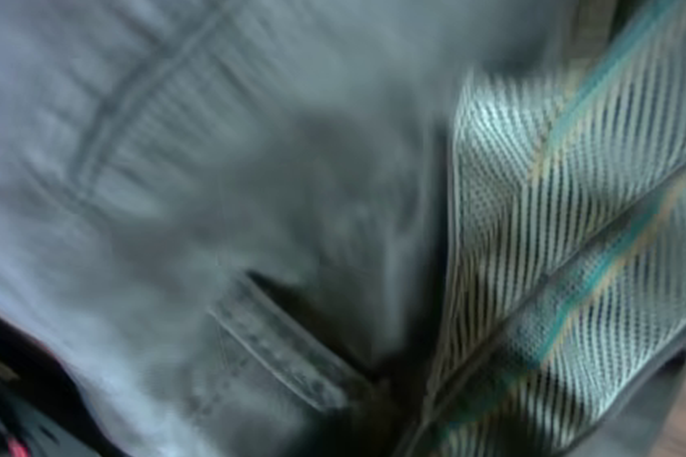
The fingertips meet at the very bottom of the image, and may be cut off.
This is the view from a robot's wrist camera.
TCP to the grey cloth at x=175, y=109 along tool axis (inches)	2
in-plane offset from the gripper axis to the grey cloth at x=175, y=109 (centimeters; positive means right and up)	-6, 5
